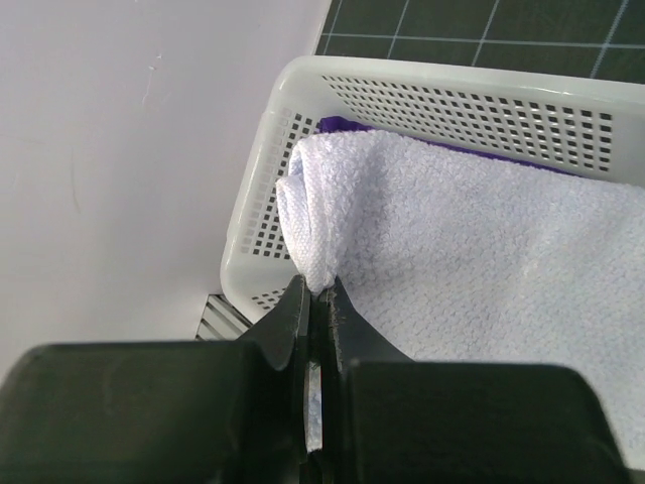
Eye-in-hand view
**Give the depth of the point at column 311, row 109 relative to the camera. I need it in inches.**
approximately 16.4 in

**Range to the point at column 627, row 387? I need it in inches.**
approximately 7.0 in

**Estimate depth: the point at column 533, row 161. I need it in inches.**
approximately 12.9 in

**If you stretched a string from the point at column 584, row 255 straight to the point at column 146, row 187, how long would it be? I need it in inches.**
approximately 18.6 in

